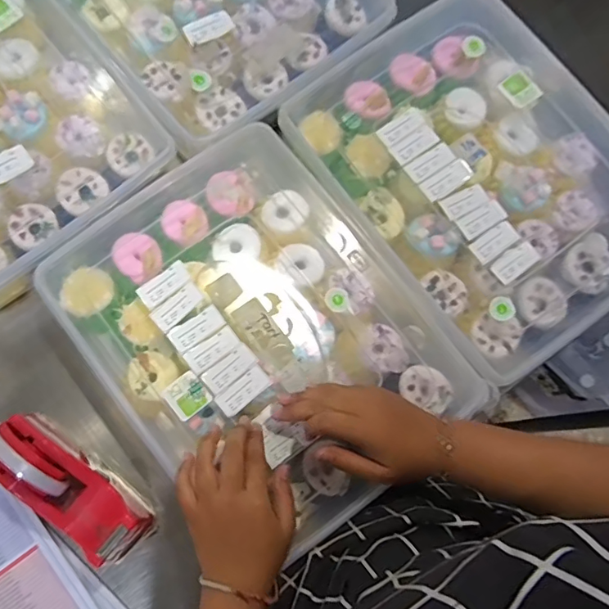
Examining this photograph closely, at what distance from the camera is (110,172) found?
0.516 metres

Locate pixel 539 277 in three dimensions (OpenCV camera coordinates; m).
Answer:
(0.231, -0.021, 0.565)

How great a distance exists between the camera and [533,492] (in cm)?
39.3

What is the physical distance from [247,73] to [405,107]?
0.175 m

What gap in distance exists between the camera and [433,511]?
432 millimetres

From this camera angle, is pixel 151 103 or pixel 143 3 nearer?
pixel 151 103

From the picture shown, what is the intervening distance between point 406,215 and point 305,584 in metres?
0.381

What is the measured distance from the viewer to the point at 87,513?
0.399m

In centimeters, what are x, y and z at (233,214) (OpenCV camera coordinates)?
(-7.8, -9.1, 54.0)

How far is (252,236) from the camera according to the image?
1.720ft

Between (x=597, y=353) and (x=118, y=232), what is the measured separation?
3.295ft

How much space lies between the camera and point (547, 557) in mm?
221

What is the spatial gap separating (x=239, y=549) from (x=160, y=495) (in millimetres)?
142

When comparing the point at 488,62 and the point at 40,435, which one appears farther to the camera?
the point at 488,62

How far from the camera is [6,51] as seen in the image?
1.730ft

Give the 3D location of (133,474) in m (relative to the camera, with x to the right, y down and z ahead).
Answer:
(-0.174, 0.173, 0.475)

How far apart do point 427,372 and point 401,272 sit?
9.9 centimetres

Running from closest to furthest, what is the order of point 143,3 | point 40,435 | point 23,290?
point 40,435 < point 23,290 < point 143,3

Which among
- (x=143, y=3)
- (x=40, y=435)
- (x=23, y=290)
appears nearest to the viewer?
(x=40, y=435)

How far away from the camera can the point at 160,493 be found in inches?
18.73

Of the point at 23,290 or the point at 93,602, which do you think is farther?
the point at 23,290

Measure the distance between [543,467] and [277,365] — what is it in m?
0.225

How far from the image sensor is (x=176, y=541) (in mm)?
463
